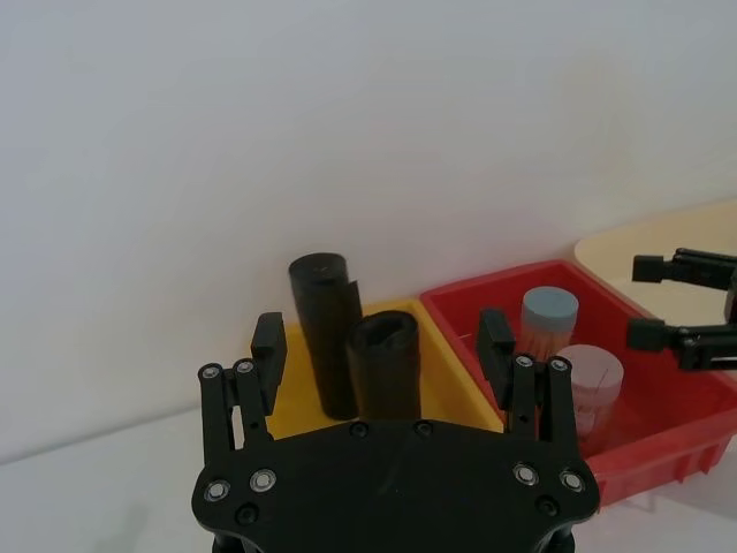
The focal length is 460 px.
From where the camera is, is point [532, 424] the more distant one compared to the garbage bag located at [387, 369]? no
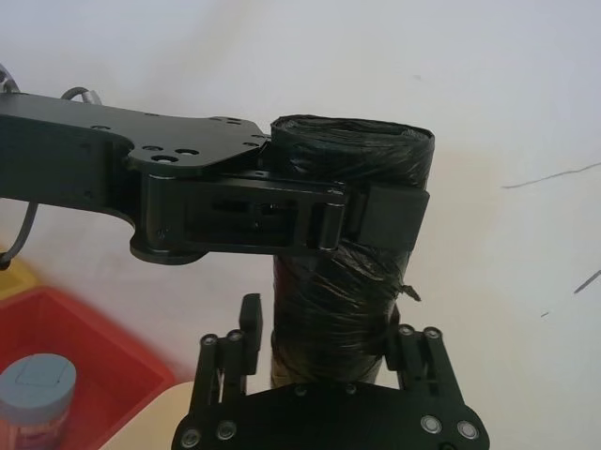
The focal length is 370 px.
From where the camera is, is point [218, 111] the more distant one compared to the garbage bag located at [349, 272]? yes
